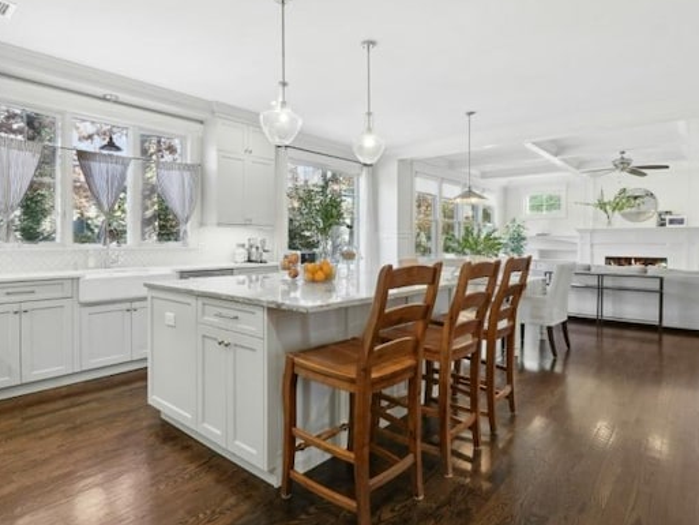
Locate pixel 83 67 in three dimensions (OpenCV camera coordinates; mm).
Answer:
(-2374, -1741, 4151)

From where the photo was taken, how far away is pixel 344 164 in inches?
288

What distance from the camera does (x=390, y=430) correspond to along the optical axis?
9.10ft

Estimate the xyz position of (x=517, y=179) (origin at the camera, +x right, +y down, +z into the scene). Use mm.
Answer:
(3979, -1965, 10659)

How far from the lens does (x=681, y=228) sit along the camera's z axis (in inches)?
336

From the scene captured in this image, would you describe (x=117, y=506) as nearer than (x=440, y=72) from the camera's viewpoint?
Yes

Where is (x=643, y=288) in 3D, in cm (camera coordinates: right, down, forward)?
(393, 35, 592)

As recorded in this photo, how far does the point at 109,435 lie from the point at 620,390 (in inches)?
145

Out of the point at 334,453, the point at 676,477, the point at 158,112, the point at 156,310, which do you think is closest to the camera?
the point at 334,453

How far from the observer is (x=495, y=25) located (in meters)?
3.32

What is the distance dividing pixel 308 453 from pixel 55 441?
1.56 m

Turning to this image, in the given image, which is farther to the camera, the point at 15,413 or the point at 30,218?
the point at 30,218

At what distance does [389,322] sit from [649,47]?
3.49 meters

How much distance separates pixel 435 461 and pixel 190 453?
1351mm

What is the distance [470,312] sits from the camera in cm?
318

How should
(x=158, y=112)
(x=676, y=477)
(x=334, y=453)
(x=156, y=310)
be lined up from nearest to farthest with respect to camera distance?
(x=334, y=453) < (x=676, y=477) < (x=156, y=310) < (x=158, y=112)

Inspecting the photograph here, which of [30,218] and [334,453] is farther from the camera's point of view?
[30,218]

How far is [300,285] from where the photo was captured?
8.83 feet

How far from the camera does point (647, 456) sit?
2.43 metres

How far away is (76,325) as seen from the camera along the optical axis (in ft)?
12.3

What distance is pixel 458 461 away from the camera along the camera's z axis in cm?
240

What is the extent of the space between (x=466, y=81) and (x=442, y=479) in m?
3.69

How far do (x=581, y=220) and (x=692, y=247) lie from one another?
87.3 inches
